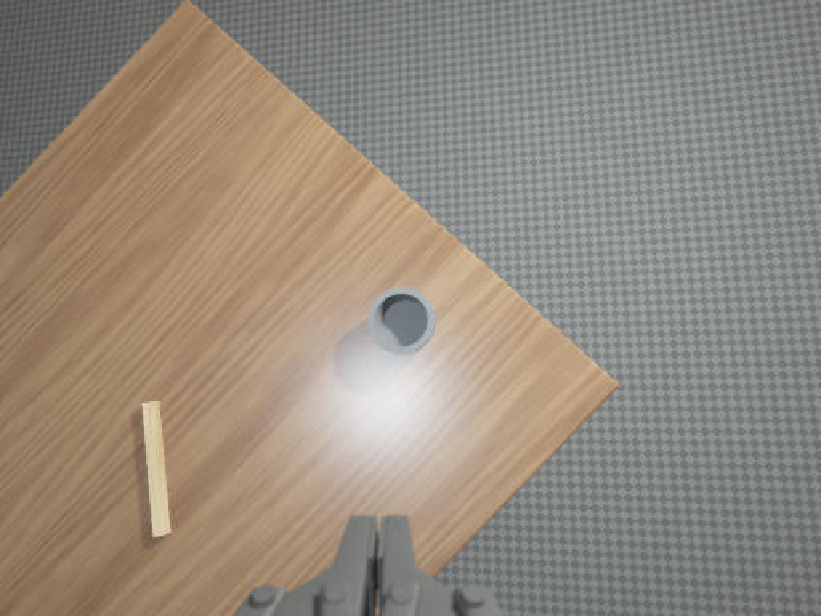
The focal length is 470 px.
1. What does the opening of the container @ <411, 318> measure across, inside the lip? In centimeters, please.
4
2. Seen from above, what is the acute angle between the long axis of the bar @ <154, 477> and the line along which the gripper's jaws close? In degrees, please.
80
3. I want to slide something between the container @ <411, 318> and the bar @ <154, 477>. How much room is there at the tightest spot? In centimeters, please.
19
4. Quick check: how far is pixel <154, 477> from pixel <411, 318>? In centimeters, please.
24
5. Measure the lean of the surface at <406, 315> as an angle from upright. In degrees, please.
90
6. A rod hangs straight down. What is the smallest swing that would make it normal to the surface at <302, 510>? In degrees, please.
0
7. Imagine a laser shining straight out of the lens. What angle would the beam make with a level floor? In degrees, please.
78
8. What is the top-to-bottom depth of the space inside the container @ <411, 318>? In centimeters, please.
2
